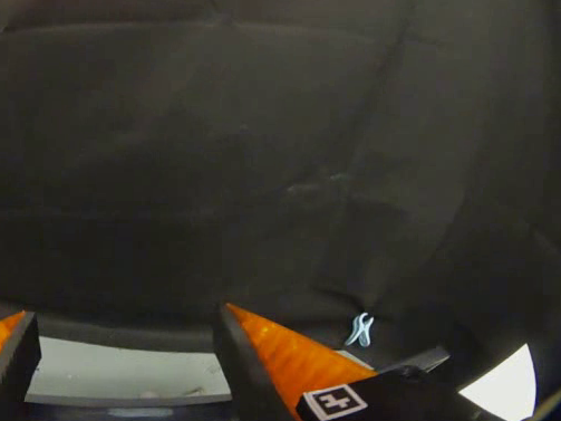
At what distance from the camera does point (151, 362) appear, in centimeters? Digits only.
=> 88.2
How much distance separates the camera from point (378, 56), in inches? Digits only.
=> 22.0
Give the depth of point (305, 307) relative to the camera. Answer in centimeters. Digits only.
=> 95.4
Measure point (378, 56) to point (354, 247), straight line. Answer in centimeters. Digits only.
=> 46.3
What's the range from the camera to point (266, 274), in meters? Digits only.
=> 0.819
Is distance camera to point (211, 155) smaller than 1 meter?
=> Yes
